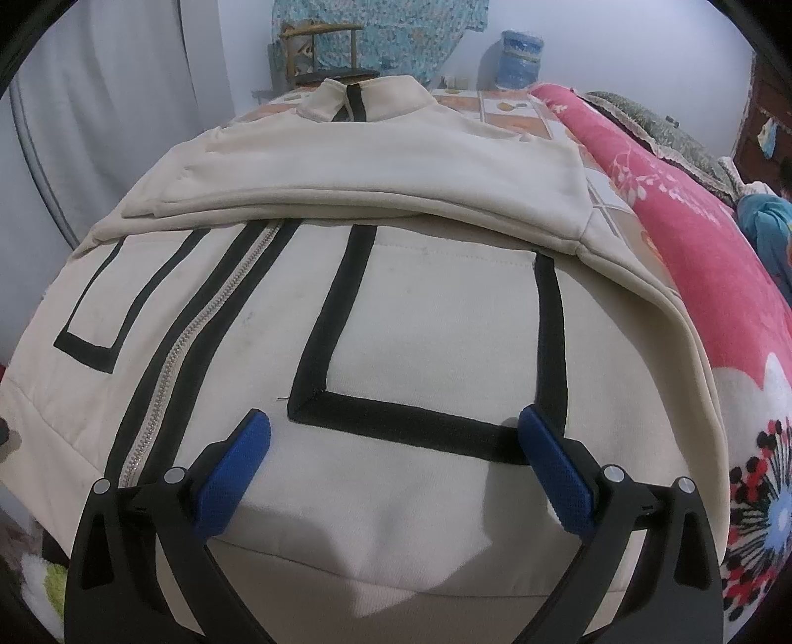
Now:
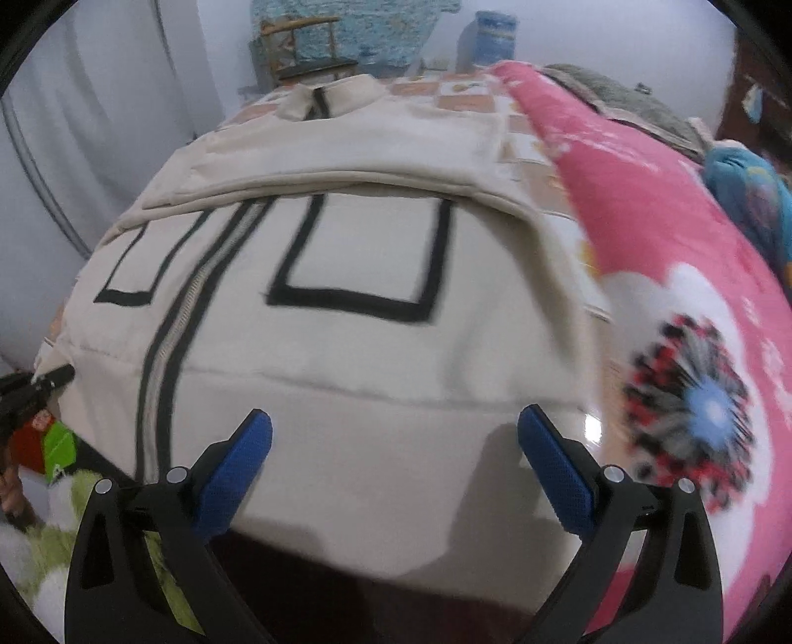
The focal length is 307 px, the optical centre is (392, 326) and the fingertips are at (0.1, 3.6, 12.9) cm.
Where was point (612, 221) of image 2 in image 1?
[709, 300]
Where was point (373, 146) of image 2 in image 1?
[430, 164]
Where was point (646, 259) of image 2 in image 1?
[745, 352]
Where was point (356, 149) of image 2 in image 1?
[410, 165]
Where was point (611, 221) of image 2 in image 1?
[709, 300]
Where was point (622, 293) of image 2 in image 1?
[725, 395]
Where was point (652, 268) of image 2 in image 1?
[750, 364]
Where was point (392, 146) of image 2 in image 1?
[456, 168]
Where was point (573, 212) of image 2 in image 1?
[675, 286]
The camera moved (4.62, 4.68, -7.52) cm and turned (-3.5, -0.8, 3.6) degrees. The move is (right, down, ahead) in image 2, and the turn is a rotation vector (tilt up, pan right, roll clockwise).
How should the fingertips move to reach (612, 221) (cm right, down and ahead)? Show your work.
Match in image 1: (709, 300)
Lens distortion: too large to triangulate
Depth ≈ 19.9 cm
Right of the camera ≈ 18.6 cm
Down from the camera ≈ -8.9 cm
From the fingertips = (right, down, depth) − fingertips = (18.6, -8.9, 19.9) − (0.1, 3.6, 12.9) = (18.5, -12.5, 7.0) cm
Between the fingers? no
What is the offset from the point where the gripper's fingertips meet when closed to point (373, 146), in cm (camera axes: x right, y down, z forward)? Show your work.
Match in image 1: (430, 164)
Lens distortion: too large to triangulate
Depth ≈ 27.8 cm
Right of the camera ≈ -2.0 cm
Down from the camera ≈ -18.7 cm
From the fingertips = (right, down, depth) − fingertips = (-2.0, -18.7, 27.8) − (0.1, 3.6, 12.9) = (-2.1, -22.3, 14.9) cm
Between the fingers? no
